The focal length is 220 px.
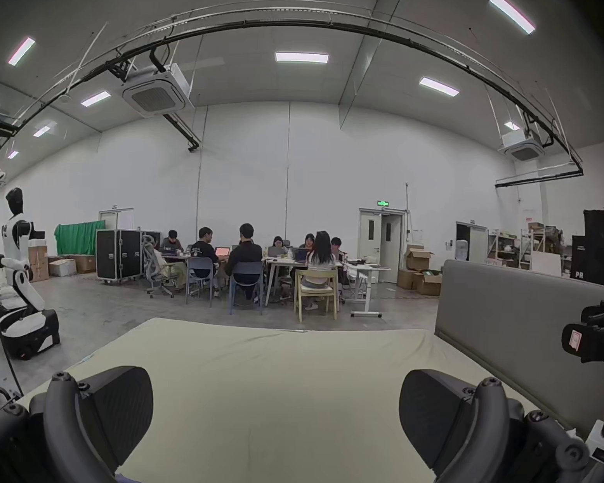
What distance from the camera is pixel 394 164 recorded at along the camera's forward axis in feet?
20.917

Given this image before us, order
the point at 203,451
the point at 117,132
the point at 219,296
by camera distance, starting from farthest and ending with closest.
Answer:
the point at 117,132 > the point at 219,296 > the point at 203,451

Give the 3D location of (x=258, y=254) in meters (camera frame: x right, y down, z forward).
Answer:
(-0.616, 0.185, 3.107)

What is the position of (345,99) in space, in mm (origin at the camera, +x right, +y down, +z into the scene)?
(1324, -4063, 5495)

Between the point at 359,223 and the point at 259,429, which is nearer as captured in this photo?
the point at 259,429

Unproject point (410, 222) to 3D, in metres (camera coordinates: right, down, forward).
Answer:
(3.397, -0.657, 6.414)

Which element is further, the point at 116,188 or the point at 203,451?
the point at 116,188

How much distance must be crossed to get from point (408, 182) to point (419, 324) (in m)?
4.961

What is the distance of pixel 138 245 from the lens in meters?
4.636

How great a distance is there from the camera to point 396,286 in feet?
19.853

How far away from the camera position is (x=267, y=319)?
2893 millimetres

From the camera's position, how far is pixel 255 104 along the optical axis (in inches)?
238.94

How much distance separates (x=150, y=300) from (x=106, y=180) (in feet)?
19.530

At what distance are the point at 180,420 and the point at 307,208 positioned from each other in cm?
591.2

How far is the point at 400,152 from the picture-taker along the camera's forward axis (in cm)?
639.3

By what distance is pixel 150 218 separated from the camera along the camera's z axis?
19.061 ft

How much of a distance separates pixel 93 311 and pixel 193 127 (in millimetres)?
6031

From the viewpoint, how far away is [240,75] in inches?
185.26

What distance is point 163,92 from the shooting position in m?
2.430

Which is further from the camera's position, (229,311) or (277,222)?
(277,222)

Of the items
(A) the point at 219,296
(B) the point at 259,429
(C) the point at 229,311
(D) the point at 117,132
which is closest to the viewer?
(B) the point at 259,429

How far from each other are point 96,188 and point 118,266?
15.069 ft

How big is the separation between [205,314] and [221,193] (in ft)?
13.406
